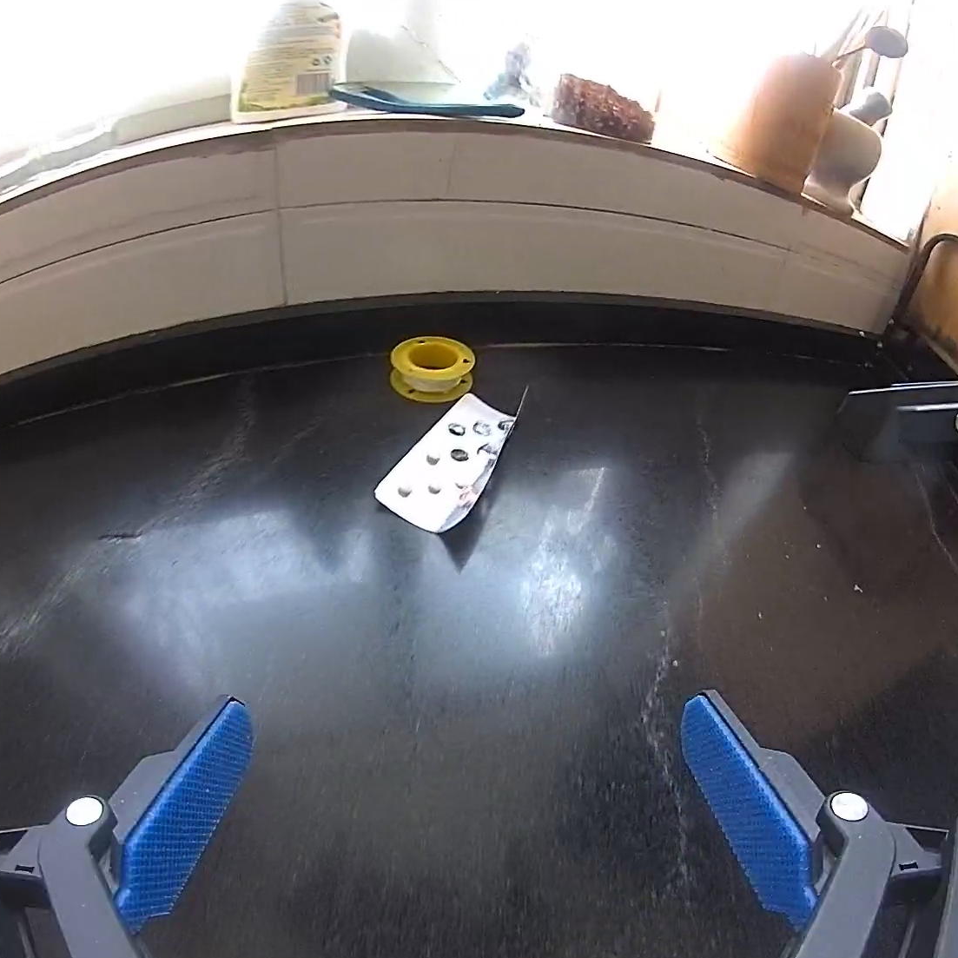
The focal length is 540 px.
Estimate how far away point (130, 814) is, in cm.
6.8
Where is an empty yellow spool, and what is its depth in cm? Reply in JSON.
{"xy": [432, 369], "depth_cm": 35.9}
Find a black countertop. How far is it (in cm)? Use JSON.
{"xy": [373, 767], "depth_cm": 19.9}
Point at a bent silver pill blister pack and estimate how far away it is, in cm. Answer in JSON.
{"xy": [447, 465], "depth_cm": 29.8}
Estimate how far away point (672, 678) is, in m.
0.23
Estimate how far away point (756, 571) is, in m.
0.28
